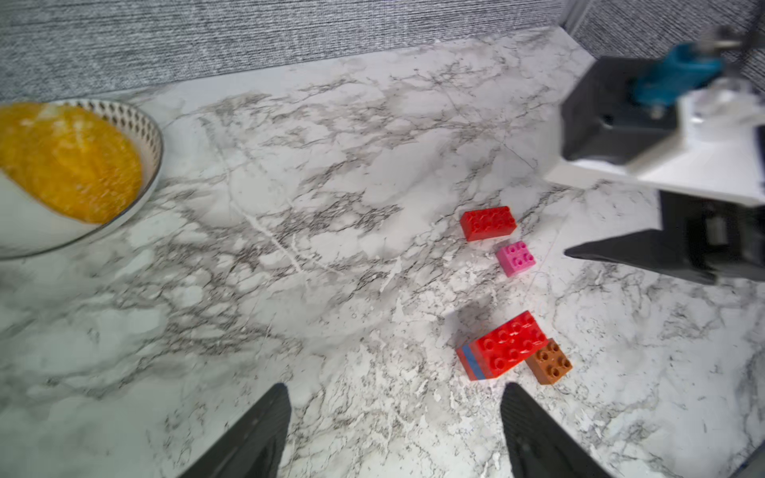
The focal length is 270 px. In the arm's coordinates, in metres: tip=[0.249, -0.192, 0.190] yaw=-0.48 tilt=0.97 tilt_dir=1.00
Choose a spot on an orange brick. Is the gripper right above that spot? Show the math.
Orange brick: at (548, 362)
Where the gripper would land: (366, 397)
Offset right in the image ≈ 0.177 m
Offset up in the image ≈ 0.027 m
Image right, in the arm's axes = (cos(yaw), sin(yaw)) = (cos(-0.48), sin(-0.48)) = (0.887, -0.462)
Image up, in the arm's axes = (-sin(yaw), cos(yaw)) = (0.462, 0.887)
Move = offset right · image right + offset up · image up = 0.177 · (0.887, -0.462) + 0.027 · (0.462, 0.887) = (0.169, -0.058) m
Target = tip + move = (0.249, -0.192) + (0.169, -0.058) = (0.418, -0.250) m
Length of the move = √(0.169² + (-0.058)²) = 0.179 m
Lined up (within 0.02 m)? 0.179 ≥ 0.02, so no
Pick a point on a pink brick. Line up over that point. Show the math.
Pink brick: at (516, 259)
Where the gripper would land: (366, 397)
Offset right in the image ≈ 0.163 m
Offset up in the image ≈ 0.128 m
Image right, in the arm's axes = (cos(yaw), sin(yaw)) = (cos(-0.48), sin(-0.48)) = (0.887, -0.462)
Image up, in the arm's axes = (-sin(yaw), cos(yaw)) = (0.462, 0.887)
Move = offset right · image right + offset up · image up = 0.163 · (0.887, -0.462) + 0.128 · (0.462, 0.887) = (0.204, 0.038) m
Target = tip + move = (0.249, -0.192) + (0.204, 0.038) = (0.453, -0.154) m
Length of the move = √(0.204² + 0.038²) = 0.208 m
Lined up already (within 0.02 m)? 0.208 ≥ 0.02, so no
